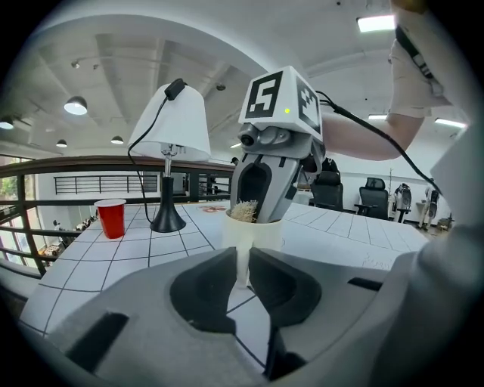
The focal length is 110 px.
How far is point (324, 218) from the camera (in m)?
0.437
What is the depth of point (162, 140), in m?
0.172
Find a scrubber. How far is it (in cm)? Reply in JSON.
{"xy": [243, 211], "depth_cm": 13.0}
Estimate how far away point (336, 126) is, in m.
0.121
